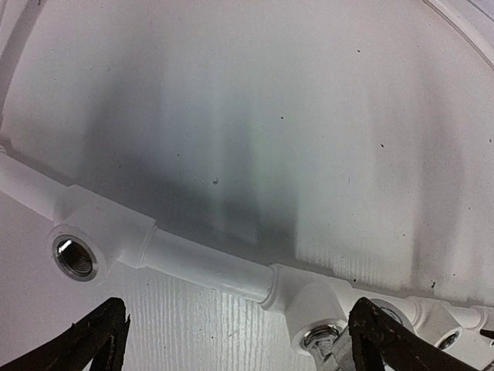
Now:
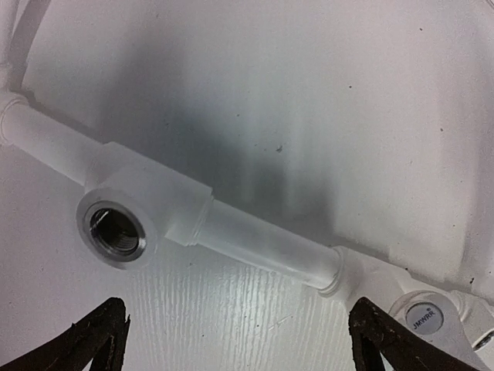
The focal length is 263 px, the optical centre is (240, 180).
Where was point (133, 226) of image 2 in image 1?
[87, 253]
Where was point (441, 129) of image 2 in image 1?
[382, 145]
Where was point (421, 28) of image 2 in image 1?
[358, 50]
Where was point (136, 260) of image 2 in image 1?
[91, 280]
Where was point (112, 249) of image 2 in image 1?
[73, 271]
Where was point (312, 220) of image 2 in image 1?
[251, 242]
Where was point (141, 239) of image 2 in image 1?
[94, 264]
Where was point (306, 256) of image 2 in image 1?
[241, 274]
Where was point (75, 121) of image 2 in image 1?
[45, 166]
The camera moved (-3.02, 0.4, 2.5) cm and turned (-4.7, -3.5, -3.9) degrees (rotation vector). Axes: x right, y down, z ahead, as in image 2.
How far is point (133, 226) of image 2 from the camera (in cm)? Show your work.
Same point in image 1: (87, 253)
Lens distortion: too large to triangulate
Depth by eye ≈ 9.6 cm
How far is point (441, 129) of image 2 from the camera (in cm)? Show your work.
Same point in image 1: (382, 145)
Lens distortion: too large to triangulate
Depth by eye ≈ 18.0 cm
